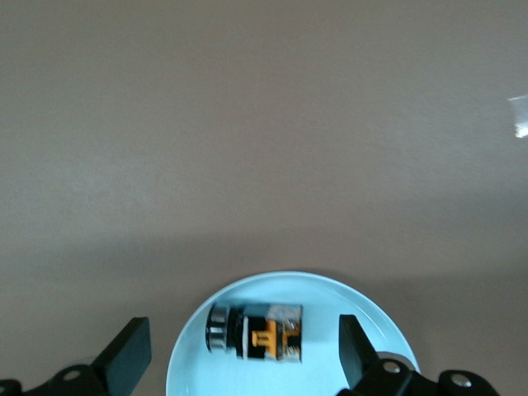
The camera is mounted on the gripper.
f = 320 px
[INFO] tool-frame planar end effector move to the light blue plate at (x=199, y=371): Left 4.2 cm and down 7.5 cm.
[INFO] fingertips to the light blue plate at (x=199, y=371) along approach axis: 7.3 cm.
